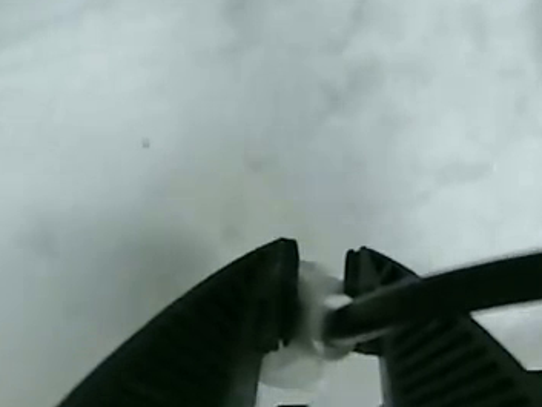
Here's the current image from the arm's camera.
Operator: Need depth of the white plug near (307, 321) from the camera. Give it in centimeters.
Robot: roughly 12.6 centimeters
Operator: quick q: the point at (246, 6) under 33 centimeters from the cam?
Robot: yes
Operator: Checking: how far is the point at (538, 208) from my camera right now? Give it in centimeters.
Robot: roughly 18.1 centimeters
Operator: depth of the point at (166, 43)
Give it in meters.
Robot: roughly 0.194 meters
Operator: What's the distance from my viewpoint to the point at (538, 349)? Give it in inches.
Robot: roughly 6.7 inches
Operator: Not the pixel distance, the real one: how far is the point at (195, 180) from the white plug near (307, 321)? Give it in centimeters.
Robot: roughly 6.7 centimeters
